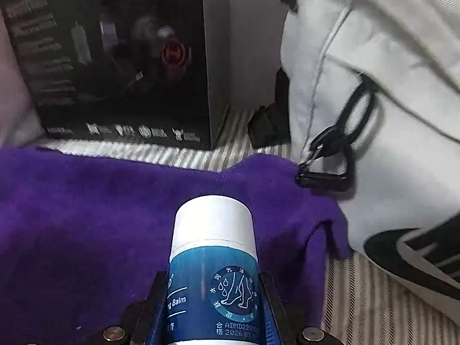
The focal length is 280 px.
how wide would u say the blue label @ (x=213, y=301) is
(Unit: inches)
Just about 1.3 inches.
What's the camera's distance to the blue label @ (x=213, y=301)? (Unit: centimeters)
It's 9.0 centimeters away.
